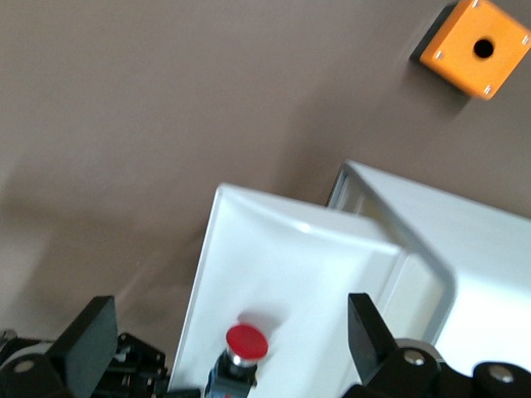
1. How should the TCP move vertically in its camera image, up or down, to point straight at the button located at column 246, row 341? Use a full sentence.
The gripper, to aim squarely at the button located at column 246, row 341, must move in the image down.
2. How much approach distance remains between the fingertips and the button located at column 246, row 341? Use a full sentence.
The forward distance from the fingertips along the gripper's pointing direction to the button located at column 246, row 341 is 0.165 metres.
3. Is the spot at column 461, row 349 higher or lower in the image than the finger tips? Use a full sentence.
In the image, the spot at column 461, row 349 appears lower than the finger tips.
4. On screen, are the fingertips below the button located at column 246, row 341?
No.
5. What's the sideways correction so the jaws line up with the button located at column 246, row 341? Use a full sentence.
The arm's lateral step to align the jaws with the button located at column 246, row 341 is 0.003 metres right.
